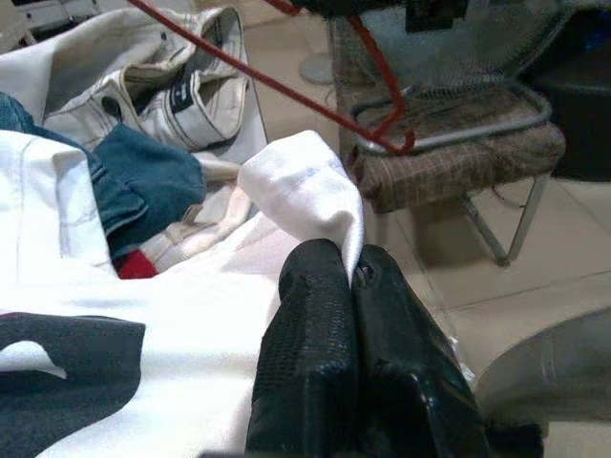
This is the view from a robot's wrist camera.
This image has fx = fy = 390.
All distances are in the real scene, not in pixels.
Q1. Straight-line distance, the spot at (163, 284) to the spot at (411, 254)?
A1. Close to 42 inches.

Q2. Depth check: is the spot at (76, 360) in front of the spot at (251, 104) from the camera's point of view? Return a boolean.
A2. true

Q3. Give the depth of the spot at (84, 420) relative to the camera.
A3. About 4 inches.

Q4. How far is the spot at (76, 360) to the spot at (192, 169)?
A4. 8 inches or so.

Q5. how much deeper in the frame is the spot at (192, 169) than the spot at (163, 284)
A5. That's about 6 inches.

